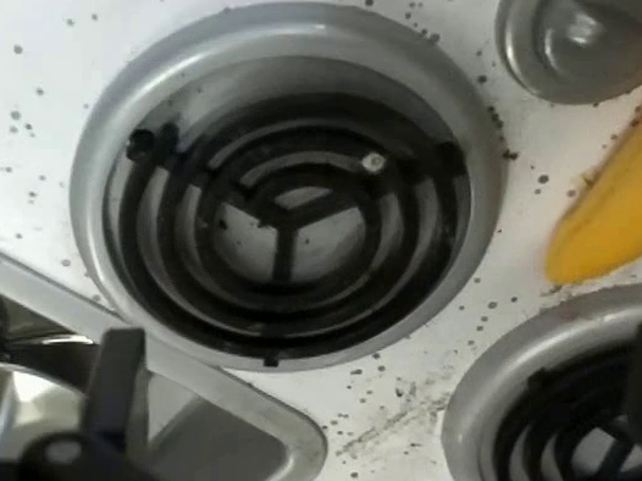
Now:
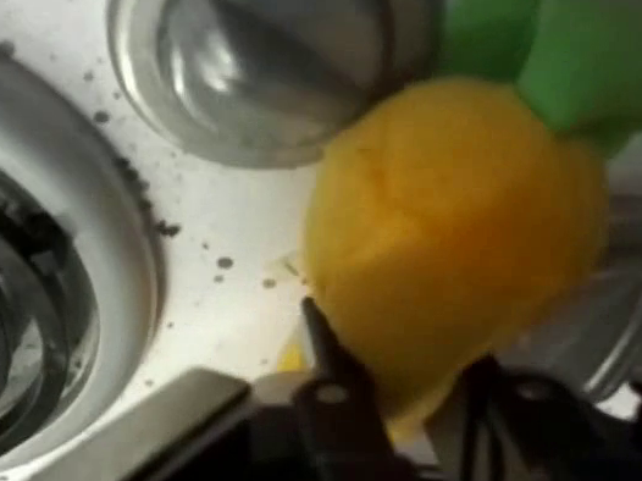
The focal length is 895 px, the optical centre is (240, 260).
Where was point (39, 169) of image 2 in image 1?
[453, 109]
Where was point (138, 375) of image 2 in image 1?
[476, 272]
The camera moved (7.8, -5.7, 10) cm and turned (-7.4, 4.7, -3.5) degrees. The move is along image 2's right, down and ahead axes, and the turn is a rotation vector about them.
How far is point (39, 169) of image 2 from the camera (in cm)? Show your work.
Match in image 1: (453, 109)
Lens distortion: small
Without the rotation = (453, 109) rotated by (7.4, -4.7, 3.5) degrees = (394, 2)
Shift in x = 394 - 39 = 355 px
Pixels from centre = 394 - 240 = 154 px
Depth = (focal length * move right - pixels from centre * move ahead) / shift = (895 * 7.8 - 154 * 10) / 355 = (6981 - 1540) / 355 = 5441 / 355 = 15.3 cm
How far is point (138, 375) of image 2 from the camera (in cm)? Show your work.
Match in image 1: (476, 272)
Lens distortion: small
Without the rotation = (476, 272) rotated by (7.4, -4.7, 3.5) degrees = (402, 169)
Shift in x = 402 - 138 = 264 px
Pixels from centre = 402 - 240 = 162 px
Depth = (focal length * move right - pixels from centre * move ahead) / shift = (895 * 7.8 - 162 * 10) / 264 = (6981 - 1620) / 264 = 5361 / 264 = 20.3 cm
